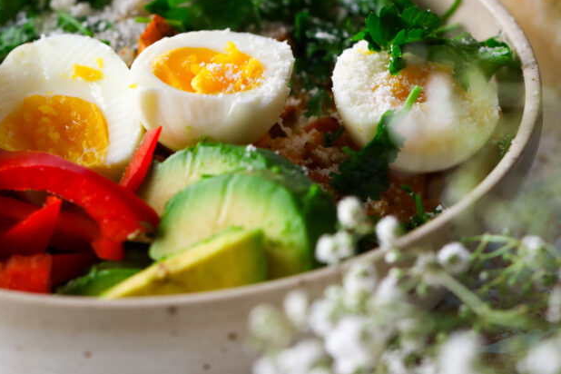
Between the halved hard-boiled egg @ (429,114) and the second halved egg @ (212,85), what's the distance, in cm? Just about 6.9 cm.
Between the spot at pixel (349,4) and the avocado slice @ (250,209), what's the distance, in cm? Just about 14.7 cm.
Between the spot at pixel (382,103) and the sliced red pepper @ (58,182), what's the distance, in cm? Just about 10.5 cm.
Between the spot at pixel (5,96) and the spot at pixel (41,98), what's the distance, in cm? Just about 1.2 cm.
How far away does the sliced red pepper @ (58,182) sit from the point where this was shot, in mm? About 448 mm.
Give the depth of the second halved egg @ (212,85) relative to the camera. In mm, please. About 475 mm from the camera.
